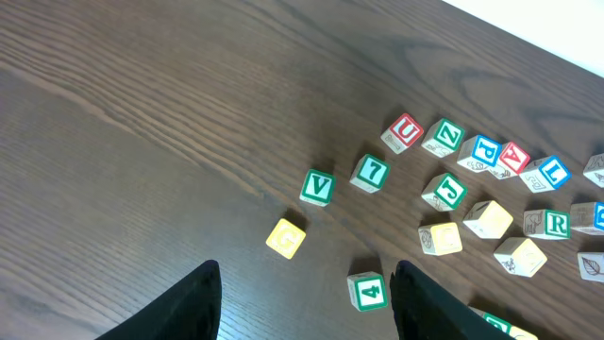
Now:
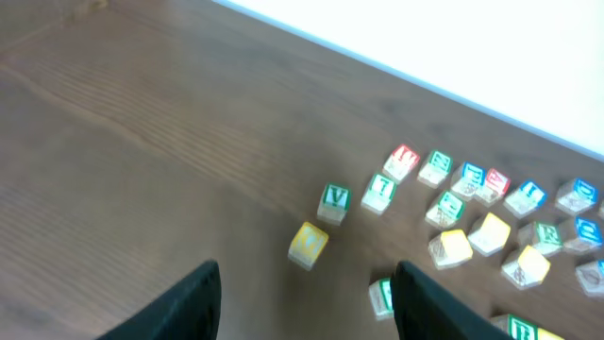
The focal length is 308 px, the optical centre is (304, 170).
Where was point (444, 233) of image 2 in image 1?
[435, 226]
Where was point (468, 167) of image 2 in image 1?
[481, 143]
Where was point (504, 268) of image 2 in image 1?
[496, 255]
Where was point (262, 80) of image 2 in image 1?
[241, 19]
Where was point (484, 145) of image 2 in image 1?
[512, 101]
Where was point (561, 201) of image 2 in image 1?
[587, 175]
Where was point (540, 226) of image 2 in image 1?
[549, 215]
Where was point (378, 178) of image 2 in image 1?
[369, 161]
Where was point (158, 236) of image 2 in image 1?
[134, 228]
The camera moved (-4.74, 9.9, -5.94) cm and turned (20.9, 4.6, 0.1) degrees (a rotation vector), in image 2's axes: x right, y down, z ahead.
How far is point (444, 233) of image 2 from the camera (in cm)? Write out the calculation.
Same point in image 1: (435, 226)
Lens distortion: small
With the camera's turn undone = (435, 226) rotated by (-20.9, -4.6, -0.1) degrees = (423, 352)
Shift in y = 352 - 233 = 119 px
Pixels from centre = 352 - 170 = 182 px
Depth = (focal length * move down - pixels from centre * move ahead) / shift = (308 * 9.9 - 182 * (-5.94)) / 119 = (3049.2 - (-1081.08)) / 119 = 4130.28 / 119 = 34.7 cm
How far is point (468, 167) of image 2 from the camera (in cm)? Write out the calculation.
Same point in image 1: (481, 143)
Lens distortion: small
With the camera's turn undone = (481, 143) rotated by (-20.9, -4.6, -0.1) degrees = (455, 256)
Shift in y = 256 - 167 = 89 px
Pixels from centre = 256 - 170 = 86 px
Depth = (focal length * move down - pixels from centre * move ahead) / shift = (308 * 9.9 - 86 * (-5.94)) / 89 = (3049.2 - (-510.84)) / 89 = 3560.04 / 89 = 40.0 cm
